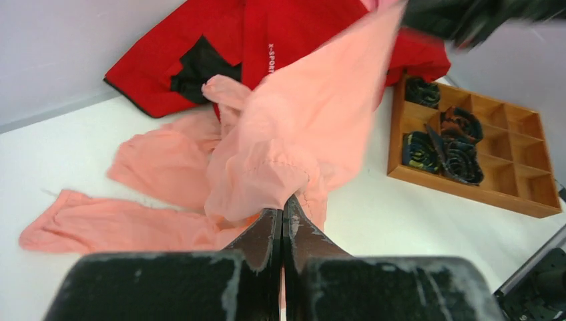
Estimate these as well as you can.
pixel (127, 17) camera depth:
510 mm
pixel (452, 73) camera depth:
826 mm
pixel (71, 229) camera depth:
458 mm
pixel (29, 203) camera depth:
476 mm
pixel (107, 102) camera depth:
584 mm
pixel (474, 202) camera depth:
606 mm
